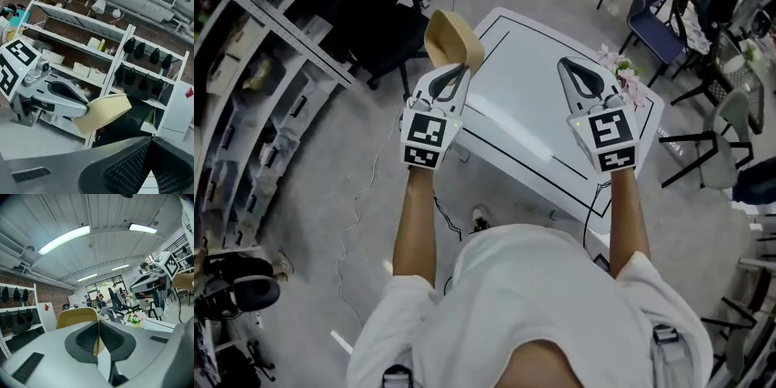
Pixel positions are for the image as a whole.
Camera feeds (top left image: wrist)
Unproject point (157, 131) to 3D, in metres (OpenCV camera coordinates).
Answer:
(0.943, 0.604, 1.680)

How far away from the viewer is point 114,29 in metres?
1.633

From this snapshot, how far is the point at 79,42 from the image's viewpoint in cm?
249.8

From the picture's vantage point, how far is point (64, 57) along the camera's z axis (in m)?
2.212

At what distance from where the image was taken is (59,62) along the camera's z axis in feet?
7.113

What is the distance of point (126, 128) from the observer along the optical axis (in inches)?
63.72

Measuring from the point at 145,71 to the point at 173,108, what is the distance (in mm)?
804

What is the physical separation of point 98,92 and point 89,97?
343mm

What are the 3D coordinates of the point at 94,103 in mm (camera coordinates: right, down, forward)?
(-6, 13, 256)

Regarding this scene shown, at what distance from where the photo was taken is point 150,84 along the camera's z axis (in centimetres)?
166.0

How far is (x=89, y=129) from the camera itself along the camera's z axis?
270 millimetres

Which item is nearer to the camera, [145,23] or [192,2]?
[192,2]

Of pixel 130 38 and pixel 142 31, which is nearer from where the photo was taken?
pixel 130 38

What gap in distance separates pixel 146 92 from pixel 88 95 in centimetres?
93.0

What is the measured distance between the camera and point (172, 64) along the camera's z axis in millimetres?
2007

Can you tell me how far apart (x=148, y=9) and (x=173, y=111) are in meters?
2.006
